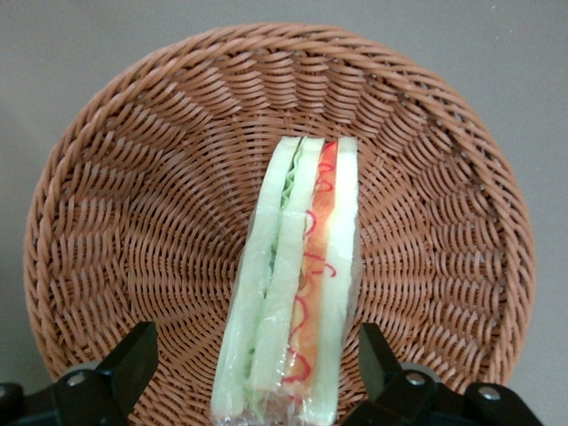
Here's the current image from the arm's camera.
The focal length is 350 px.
At which pixel can you see the basket, and how far away, in centimetres? (Use 'missing' if it's out of view.)

(x=132, y=223), 23.7 cm

Determine whether pixel (x=121, y=371) is positioned at a distance of less than 30 cm from the camera.

Yes

Camera-wise, the sandwich or pixel (x=124, y=240), which is closer? (Use 'missing' if it's out of view.)

The sandwich

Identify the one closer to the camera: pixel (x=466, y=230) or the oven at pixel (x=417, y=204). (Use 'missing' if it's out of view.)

missing

Between pixel (x=478, y=53) and pixel (x=368, y=63), what's the distance?

About 10.4 cm

